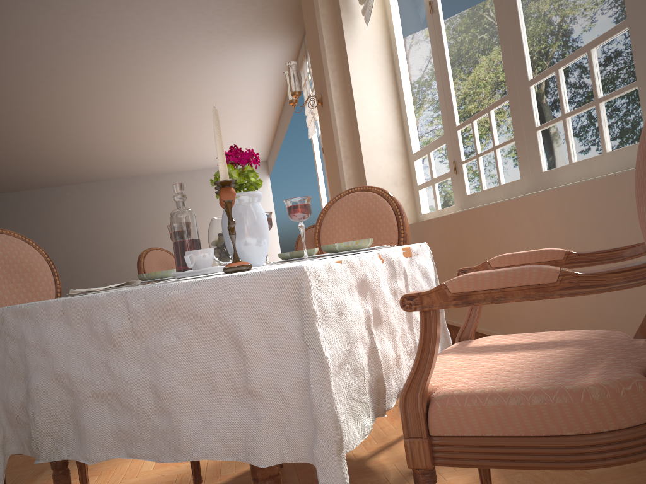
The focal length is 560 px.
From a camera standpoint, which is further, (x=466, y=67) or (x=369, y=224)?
(x=466, y=67)

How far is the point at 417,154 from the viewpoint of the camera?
4.05 meters

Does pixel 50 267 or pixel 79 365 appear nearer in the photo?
pixel 79 365

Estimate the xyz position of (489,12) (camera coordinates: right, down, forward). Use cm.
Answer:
(82, -117, 276)

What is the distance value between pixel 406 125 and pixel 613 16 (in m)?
2.28

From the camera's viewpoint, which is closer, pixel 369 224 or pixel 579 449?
pixel 579 449

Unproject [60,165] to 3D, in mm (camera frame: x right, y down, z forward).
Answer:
(-6945, -2206, 14786)

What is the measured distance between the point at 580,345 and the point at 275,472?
75 centimetres

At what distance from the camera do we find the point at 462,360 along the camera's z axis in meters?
1.14

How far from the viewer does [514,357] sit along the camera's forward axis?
110 cm

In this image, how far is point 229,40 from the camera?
8.26 m

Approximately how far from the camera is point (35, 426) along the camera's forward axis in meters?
1.08

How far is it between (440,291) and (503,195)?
6.99ft

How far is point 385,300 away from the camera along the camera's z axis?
1129 millimetres

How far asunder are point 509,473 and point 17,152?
1380 centimetres

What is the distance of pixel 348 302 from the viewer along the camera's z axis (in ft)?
3.18

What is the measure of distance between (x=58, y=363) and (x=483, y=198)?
2523 millimetres

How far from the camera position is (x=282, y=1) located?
728 cm

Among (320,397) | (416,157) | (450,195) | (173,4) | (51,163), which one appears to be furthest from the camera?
(51,163)

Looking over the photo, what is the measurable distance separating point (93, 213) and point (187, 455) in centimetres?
1836

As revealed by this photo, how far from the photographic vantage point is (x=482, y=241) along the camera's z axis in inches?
112

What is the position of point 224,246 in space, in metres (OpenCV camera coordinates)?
(-0.24, -0.01, 1.38)

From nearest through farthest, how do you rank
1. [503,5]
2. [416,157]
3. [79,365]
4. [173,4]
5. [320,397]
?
[320,397] < [79,365] < [503,5] < [416,157] < [173,4]
